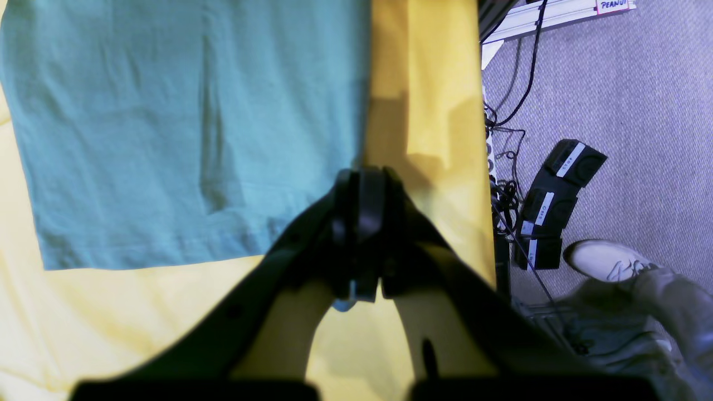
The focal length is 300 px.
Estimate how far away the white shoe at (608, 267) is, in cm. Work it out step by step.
Actual size ≈ 11.2 cm
Edges: (605, 282), (615, 243)
Apparent size = √((615 − 605)² + (282 − 243)²) = 40 px
Distance = focal length × actual size / apparent size = 300 × 11.2 / 40 = 84.0 cm
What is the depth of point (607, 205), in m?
0.846
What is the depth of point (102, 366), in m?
0.236
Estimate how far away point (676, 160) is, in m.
0.789
